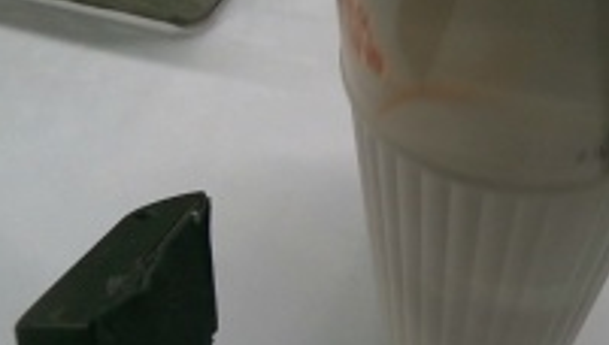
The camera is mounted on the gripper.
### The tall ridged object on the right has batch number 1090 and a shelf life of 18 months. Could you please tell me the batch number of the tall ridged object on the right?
Batch number 1090

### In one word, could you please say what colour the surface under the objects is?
White

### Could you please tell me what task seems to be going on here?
A gripper seems to be moving near a ridged container, perhaps to pick it up.

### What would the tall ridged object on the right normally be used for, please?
Holding liquids or other contents

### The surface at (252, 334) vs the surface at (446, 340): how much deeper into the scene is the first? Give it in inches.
2.3 in

